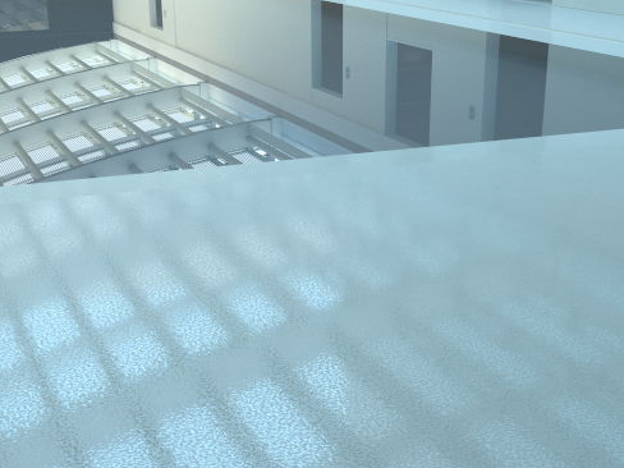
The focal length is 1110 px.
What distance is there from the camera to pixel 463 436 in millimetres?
3068

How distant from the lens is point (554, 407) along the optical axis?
326 cm

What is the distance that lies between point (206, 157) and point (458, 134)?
67.8 inches

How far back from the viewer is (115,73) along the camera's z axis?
34.4ft

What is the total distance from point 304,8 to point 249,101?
26.9ft

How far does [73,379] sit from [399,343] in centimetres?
109

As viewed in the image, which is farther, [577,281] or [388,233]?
[388,233]

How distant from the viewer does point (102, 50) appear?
39.9ft

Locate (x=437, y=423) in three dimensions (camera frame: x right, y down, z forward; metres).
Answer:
(0.36, 0.54, 3.15)

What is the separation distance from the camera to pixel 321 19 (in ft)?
49.4

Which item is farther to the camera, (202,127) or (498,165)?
(202,127)

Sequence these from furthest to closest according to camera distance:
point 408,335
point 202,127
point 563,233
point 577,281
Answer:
point 202,127 → point 563,233 → point 577,281 → point 408,335

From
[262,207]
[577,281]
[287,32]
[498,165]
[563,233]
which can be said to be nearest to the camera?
[577,281]

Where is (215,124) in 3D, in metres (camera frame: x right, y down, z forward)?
(-0.68, -0.75, 7.95)

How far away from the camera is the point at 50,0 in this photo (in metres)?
18.8

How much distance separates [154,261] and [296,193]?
1296 millimetres

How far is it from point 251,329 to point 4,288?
110 cm

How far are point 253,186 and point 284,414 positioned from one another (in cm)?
288

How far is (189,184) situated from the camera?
6111 millimetres

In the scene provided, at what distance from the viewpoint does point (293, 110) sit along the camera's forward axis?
8.46 metres

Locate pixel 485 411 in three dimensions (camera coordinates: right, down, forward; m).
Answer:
(0.51, 0.52, 3.23)

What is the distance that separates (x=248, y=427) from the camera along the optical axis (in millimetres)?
3133

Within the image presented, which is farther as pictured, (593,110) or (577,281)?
(593,110)
